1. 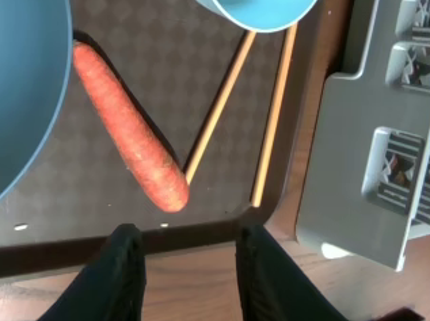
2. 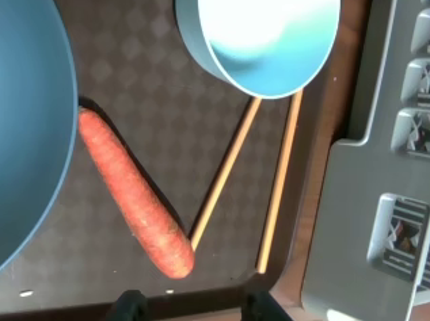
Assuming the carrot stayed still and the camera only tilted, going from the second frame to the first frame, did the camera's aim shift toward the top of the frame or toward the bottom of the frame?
toward the bottom of the frame
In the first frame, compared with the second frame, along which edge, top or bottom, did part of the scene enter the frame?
bottom
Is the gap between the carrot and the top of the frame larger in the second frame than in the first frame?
yes
